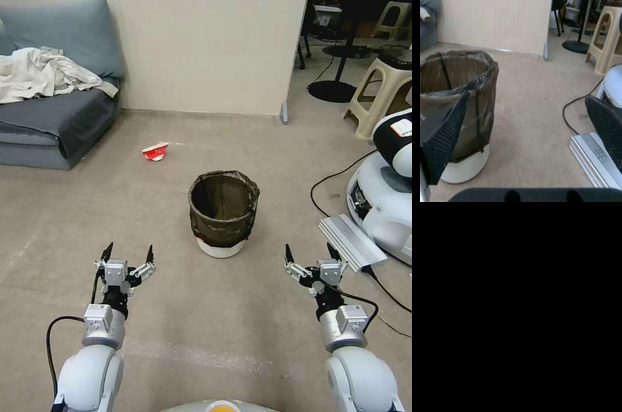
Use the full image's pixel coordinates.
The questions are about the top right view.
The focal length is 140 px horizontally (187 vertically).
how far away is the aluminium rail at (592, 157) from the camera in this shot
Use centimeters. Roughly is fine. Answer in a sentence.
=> The aluminium rail at (592, 157) is at a depth of 50 centimeters.
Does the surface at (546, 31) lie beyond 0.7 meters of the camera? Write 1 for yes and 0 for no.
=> 1
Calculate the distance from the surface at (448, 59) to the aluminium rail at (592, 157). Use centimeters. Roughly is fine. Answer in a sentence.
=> As the crow flies, the surface at (448, 59) to the aluminium rail at (592, 157) is 59 centimeters.
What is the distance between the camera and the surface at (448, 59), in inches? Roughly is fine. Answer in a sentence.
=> The distance from the camera to the surface at (448, 59) is 19 inches.
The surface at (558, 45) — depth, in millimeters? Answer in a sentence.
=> In camera coordinates, the surface at (558, 45) has a depth of 1920 millimeters.
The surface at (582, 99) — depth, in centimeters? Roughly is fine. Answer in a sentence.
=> The surface at (582, 99) has a depth from the camera of 89 centimeters.
